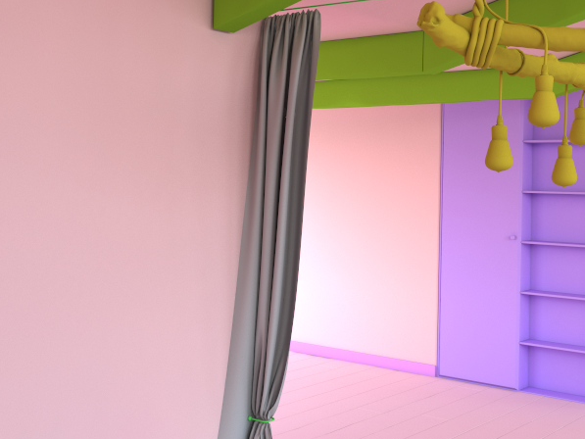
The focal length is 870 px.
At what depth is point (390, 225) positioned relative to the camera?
9147mm

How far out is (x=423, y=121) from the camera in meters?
8.88

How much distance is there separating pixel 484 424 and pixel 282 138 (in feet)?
12.6

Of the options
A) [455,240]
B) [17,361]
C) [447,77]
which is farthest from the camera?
[455,240]

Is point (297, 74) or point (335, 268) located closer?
point (297, 74)

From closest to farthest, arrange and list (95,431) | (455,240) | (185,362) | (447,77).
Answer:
1. (95,431)
2. (185,362)
3. (447,77)
4. (455,240)

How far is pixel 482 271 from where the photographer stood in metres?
8.53

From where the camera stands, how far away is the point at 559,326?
8.37 metres

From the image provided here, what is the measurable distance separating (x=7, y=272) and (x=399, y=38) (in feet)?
11.2

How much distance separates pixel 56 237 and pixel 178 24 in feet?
3.82

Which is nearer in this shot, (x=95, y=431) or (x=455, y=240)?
(x=95, y=431)

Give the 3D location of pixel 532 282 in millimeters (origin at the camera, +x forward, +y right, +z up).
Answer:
(8501, 2274, -595)

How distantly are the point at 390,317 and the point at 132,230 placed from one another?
5758 millimetres

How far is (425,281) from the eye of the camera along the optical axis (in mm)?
8918

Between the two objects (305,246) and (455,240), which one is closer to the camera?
(455,240)

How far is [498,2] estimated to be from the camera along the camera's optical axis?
537cm

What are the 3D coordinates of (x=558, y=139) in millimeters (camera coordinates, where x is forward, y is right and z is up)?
(8310, 2474, 752)

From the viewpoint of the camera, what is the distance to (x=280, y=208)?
4.19 meters

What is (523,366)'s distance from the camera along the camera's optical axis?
8.47 meters

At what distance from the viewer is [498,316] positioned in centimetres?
844

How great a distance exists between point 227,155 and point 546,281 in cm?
506

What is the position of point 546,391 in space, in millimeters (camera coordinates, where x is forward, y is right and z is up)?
(8383, 2354, -1596)

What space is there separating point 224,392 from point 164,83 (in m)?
1.54
